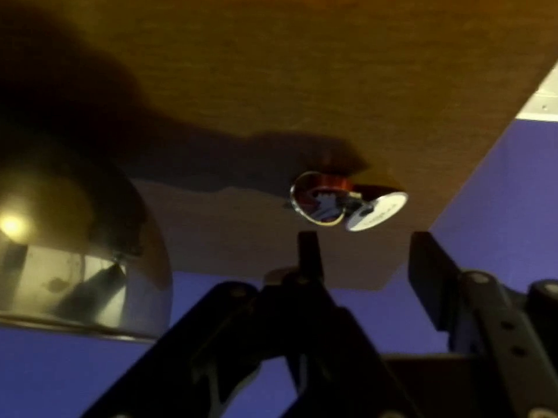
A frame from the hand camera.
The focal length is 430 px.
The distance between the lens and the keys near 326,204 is 17.4cm.
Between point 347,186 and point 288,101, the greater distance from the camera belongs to point 347,186.
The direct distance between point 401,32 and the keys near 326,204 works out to 8.7cm.
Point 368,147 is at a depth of 15.0cm.
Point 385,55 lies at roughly 10.5cm from the camera.
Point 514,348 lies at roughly 8.7cm from the camera.
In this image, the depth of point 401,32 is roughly 9.7cm.
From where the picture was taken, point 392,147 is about 14.7cm away.
